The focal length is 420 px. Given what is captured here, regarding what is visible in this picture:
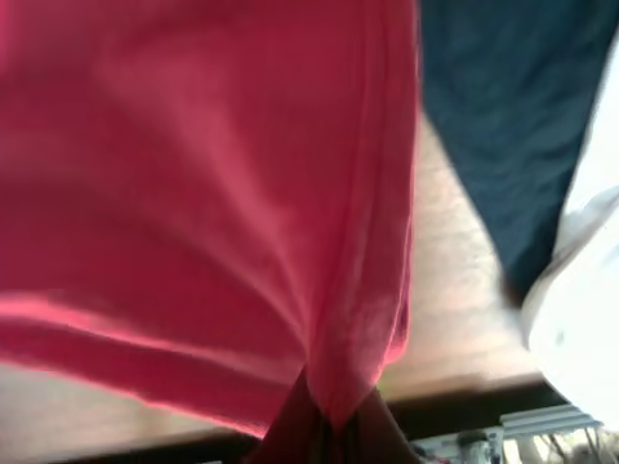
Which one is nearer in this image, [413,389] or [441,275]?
[441,275]

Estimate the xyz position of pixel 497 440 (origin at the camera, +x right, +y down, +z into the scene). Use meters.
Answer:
(0.151, 0.168, 0.327)

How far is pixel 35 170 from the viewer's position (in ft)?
0.559

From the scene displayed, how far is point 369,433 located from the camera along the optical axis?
6.1 centimetres

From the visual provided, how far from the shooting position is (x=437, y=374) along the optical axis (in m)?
0.318

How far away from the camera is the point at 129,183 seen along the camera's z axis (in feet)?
0.553

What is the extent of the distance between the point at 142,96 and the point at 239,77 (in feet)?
0.123

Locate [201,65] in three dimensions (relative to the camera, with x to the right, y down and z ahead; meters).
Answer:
(-0.038, -0.059, 0.149)

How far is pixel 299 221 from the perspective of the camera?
156 millimetres

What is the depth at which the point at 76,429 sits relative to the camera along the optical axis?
1.209 ft

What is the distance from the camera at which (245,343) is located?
0.592 ft

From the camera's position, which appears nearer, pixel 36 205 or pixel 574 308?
pixel 36 205

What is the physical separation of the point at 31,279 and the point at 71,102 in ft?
0.249

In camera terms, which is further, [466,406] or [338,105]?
[466,406]

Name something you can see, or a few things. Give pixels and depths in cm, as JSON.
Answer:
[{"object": "dark navy garment", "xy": [511, 116], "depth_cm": 16.4}]

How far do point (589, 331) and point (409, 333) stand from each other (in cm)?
10.6

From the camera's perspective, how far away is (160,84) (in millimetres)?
154

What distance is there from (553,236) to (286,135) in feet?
0.495
